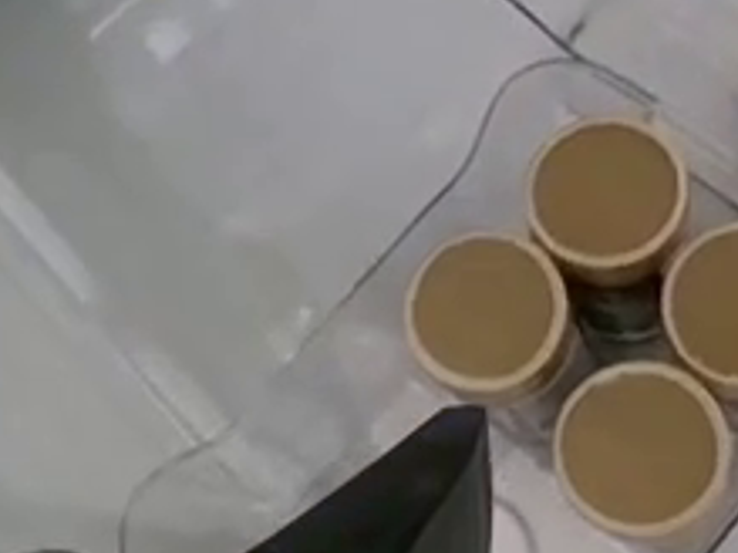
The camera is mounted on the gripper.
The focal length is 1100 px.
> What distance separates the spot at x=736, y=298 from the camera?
35.8 cm
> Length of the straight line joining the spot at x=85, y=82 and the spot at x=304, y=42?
12.0 cm
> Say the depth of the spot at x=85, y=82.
61.1 cm
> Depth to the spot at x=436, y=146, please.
53.8 cm
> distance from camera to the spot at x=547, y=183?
39.1 cm
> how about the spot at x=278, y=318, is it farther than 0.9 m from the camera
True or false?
false
